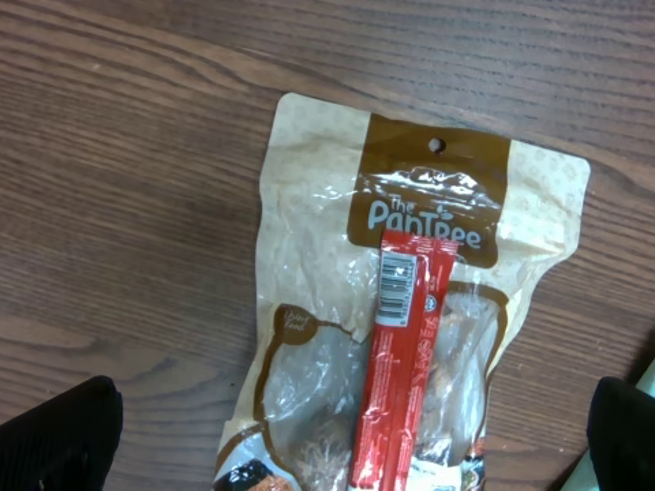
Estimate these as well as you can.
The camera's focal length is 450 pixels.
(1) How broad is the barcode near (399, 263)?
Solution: 0.014 m
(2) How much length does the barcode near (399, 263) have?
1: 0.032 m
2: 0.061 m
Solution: 1
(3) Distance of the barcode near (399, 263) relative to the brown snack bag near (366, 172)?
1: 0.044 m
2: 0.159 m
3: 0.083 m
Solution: 1
